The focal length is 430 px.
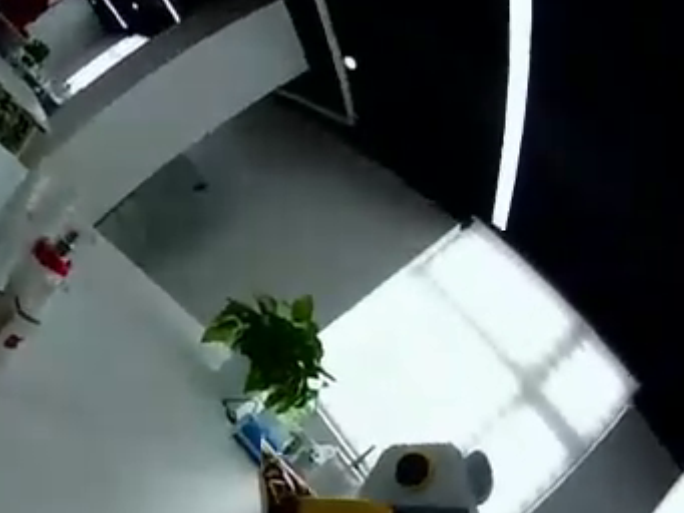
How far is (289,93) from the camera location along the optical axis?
3.713 meters

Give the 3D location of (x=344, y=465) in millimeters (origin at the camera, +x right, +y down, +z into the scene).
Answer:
(16, 482, 904)

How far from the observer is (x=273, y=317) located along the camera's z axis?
1.193 meters

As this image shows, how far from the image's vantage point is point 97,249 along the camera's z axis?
3.264ft

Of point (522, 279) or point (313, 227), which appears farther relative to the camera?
point (313, 227)

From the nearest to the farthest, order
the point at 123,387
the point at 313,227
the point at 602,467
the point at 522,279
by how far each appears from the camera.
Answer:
the point at 123,387
the point at 602,467
the point at 522,279
the point at 313,227

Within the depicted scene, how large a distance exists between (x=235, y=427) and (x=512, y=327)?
7.063 feet

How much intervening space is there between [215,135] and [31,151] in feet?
5.843

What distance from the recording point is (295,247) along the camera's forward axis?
3023 mm

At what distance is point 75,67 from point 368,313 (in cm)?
505.8

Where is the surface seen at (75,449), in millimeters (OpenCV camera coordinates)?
(-255, 176, 317)

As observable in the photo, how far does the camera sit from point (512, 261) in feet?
9.255

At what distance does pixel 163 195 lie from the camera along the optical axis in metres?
3.396

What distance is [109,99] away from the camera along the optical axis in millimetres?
2276

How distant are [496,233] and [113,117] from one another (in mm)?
2641

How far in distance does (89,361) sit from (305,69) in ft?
9.965

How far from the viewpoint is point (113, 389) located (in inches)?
19.88

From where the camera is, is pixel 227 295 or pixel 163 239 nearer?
pixel 227 295

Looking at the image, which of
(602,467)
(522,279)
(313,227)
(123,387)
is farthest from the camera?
(313,227)

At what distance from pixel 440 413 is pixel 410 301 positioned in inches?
29.43

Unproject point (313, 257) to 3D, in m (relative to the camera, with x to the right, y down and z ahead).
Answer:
(-0.194, 0.008, 2.968)

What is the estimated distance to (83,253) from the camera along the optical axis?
0.847 meters
